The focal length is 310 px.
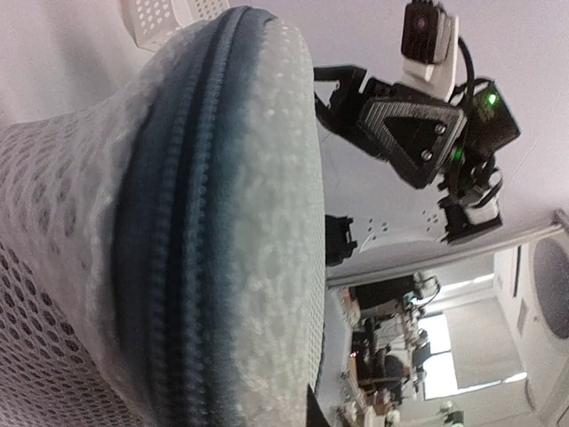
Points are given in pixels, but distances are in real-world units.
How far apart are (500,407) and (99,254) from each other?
5298 millimetres

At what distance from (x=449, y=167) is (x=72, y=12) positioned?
471mm

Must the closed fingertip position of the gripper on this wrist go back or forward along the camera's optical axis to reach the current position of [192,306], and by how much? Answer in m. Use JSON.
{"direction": "back", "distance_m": 0.035}

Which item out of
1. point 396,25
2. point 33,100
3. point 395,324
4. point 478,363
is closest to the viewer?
point 33,100

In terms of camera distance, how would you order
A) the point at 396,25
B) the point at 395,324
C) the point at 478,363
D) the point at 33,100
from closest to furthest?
the point at 33,100 → the point at 396,25 → the point at 395,324 → the point at 478,363

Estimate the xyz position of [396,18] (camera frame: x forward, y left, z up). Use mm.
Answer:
(510, -248, 395)

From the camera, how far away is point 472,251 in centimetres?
71.7

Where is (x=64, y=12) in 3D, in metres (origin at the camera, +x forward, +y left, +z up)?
(0.246, 0.253, 0.234)

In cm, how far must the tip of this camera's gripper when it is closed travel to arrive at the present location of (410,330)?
317.6

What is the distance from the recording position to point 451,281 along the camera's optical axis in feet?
14.581

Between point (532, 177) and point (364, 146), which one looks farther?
point (532, 177)

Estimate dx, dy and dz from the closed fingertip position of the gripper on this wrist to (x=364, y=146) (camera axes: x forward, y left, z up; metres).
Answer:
(0.158, -0.076, 0.107)

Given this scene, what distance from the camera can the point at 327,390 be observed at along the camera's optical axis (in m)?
0.682

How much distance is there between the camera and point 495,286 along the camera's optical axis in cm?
415.2

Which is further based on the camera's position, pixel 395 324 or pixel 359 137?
pixel 395 324

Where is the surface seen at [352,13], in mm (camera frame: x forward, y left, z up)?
(529, -157, 405)

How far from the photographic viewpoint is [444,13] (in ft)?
0.562

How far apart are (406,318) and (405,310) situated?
3.52 inches

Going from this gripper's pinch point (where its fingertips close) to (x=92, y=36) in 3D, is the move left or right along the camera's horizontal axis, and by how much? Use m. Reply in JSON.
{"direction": "left", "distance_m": 0.230}

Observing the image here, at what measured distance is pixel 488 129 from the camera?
0.751 ft

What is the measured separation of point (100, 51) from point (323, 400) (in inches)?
32.19

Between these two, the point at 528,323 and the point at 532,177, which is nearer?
the point at 532,177

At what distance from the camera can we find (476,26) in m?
0.466

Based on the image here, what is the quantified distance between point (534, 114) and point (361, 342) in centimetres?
278.7

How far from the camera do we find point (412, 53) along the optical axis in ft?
0.674

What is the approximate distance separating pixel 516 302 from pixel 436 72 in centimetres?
508.8

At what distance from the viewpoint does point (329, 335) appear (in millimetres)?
790
